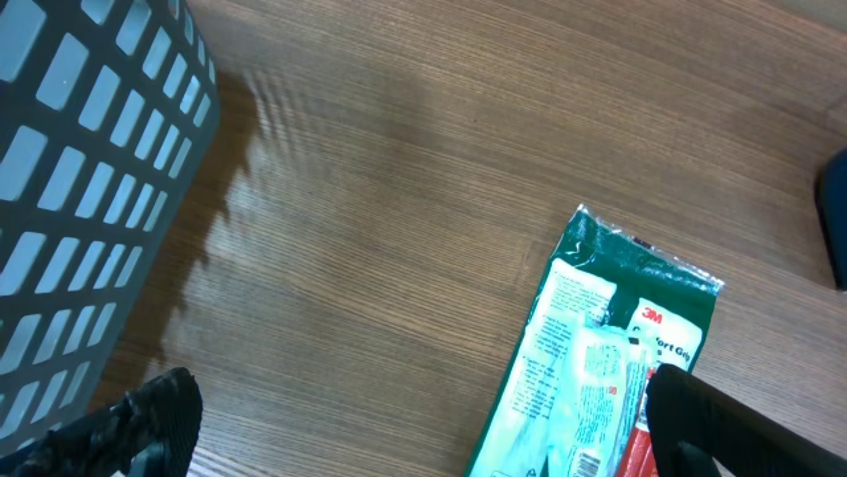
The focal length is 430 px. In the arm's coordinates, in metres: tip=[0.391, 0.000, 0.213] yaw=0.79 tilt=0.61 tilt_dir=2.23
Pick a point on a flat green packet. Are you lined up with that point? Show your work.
Flat green packet: at (609, 358)
Where the gripper would land if lowered vertically: (394, 329)
Error right in the picture ≈ 0.141 m
Error up in the picture ≈ -0.015 m
Picture right, in the arm's axes = (cos(yaw), sin(yaw)) = (cos(0.79), sin(0.79)) = (0.704, 0.710)
Picture up, in the arm's axes = (-sin(yaw), cos(yaw)) = (-0.710, 0.704)
Move = error right × picture right + error up × picture up = 0.141 × (0.704, 0.710) + (-0.015) × (-0.710, 0.704) = (0.110, 0.090) m
New position = tip + move = (0.391, 0.000) + (0.110, 0.090) = (0.501, 0.090) m
Distance to move = √(0.110² + 0.090²) = 0.142 m
Lined up (within 0.02 m)? 0.142 ≥ 0.02, so no
